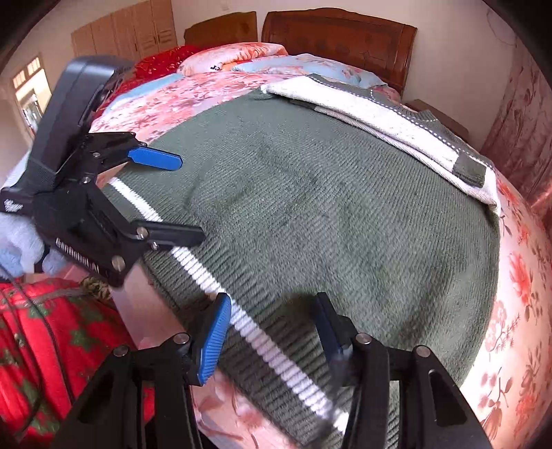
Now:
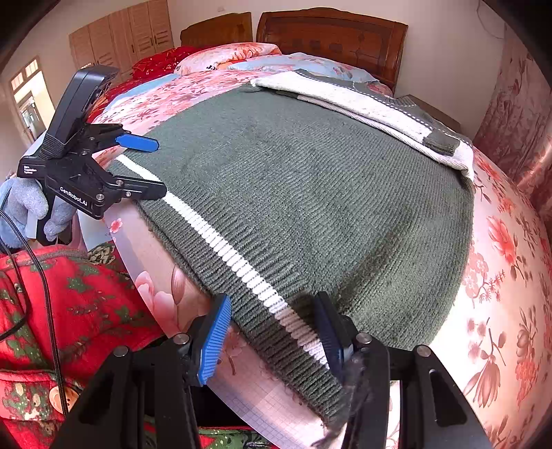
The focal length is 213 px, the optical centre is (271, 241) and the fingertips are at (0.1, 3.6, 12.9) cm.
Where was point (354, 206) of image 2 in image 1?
[390, 263]
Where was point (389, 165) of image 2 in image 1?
[422, 203]
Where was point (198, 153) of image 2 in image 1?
[203, 180]
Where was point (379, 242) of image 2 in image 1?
[414, 309]
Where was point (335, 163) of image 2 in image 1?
[368, 204]
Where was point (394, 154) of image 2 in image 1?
[425, 187]
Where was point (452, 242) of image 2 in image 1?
[480, 296]
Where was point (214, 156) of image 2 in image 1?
[223, 187]
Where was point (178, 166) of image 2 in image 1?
[180, 199]
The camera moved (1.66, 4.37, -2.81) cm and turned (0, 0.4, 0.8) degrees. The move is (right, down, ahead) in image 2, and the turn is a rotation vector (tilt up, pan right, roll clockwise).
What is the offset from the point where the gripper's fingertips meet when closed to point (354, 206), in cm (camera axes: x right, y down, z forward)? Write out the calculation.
In image 1: (390, 263)
Lens distortion: too large to triangulate
Depth by eye ≈ 16.3 cm
Right of the camera ≈ 6.8 cm
Down from the camera ≈ -2.9 cm
From the fingertips = (right, down, depth) − fingertips = (6.8, -2.9, 16.3) − (0.1, 3.6, 12.9) = (6.7, -6.5, 3.4) cm
Between the fingers? no
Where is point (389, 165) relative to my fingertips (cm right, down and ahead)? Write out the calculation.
In image 1: (422, 203)
Lens distortion: too large to triangulate
Depth by eye ≈ 19.6 cm
Right of the camera ≈ 12.9 cm
Down from the camera ≈ -8.3 cm
From the fingertips = (right, down, depth) − fingertips = (12.9, -8.3, 19.6) − (0.1, 3.6, 12.9) = (12.8, -11.9, 6.7) cm
Between the fingers? no
